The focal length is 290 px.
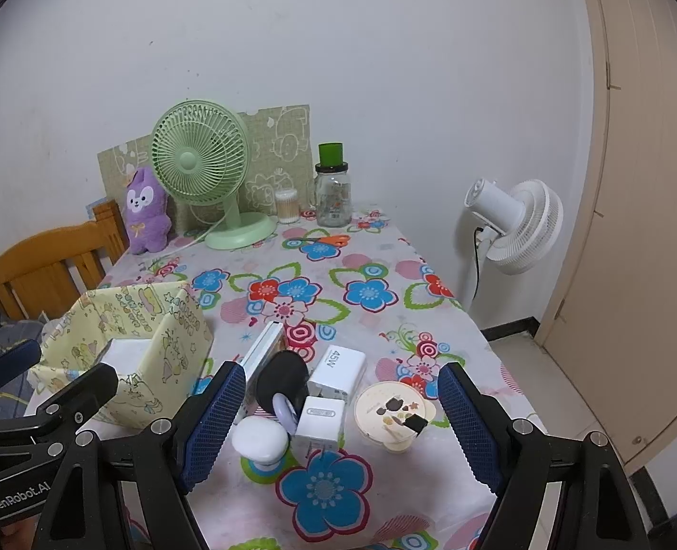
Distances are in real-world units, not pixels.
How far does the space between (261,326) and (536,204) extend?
0.71 m

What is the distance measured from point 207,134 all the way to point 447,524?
24.47 inches

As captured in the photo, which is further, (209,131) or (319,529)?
(209,131)

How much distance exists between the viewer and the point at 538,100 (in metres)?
0.68

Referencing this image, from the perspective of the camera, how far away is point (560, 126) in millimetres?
730

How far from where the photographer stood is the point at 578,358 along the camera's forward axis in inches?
37.50

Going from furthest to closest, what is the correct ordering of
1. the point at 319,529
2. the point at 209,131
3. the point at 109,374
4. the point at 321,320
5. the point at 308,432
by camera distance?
1. the point at 209,131
2. the point at 321,320
3. the point at 308,432
4. the point at 319,529
5. the point at 109,374

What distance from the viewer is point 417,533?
6.34 inches

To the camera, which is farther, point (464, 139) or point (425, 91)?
point (464, 139)

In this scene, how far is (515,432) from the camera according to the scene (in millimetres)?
65

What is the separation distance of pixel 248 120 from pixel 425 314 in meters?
0.60

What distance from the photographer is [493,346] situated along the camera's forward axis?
126.0cm

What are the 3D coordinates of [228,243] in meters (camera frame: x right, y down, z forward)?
(-0.240, -0.070, 0.608)

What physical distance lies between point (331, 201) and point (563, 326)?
3.924ft

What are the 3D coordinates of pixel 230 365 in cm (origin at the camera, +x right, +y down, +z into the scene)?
(-4.3, 3.5, 10.7)

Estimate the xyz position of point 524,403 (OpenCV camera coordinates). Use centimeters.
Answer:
(20.7, 14.0, 25.5)

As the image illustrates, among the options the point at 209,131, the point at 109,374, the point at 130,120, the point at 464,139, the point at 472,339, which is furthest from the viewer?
the point at 464,139

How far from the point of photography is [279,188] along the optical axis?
0.74 metres

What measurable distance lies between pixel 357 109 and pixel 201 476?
76.8 centimetres

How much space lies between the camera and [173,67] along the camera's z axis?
1.654 feet

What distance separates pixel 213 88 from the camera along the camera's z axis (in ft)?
1.85

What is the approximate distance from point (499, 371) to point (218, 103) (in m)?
0.59

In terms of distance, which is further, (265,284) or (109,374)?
(265,284)
